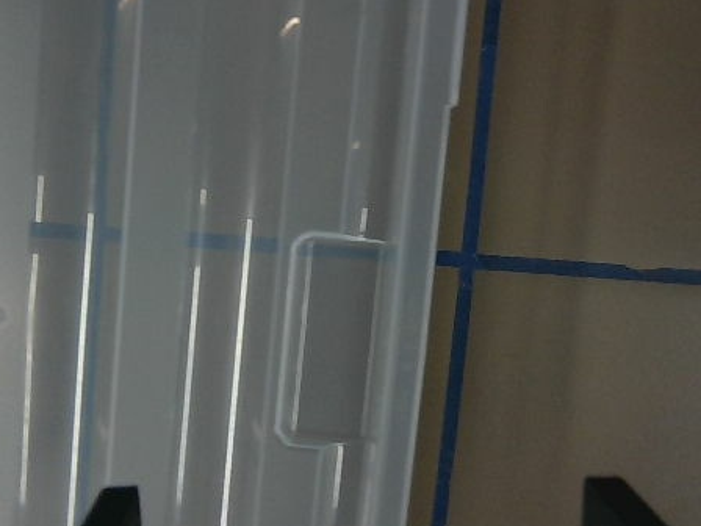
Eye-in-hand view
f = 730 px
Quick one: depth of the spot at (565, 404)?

498 millimetres

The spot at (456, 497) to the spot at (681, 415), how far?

159 millimetres

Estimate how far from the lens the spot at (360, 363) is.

485 millimetres

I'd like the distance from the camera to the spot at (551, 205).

480 millimetres

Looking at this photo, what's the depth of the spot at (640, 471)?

507 millimetres

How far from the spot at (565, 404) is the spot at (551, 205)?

133 millimetres

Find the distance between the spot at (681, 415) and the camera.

504 millimetres

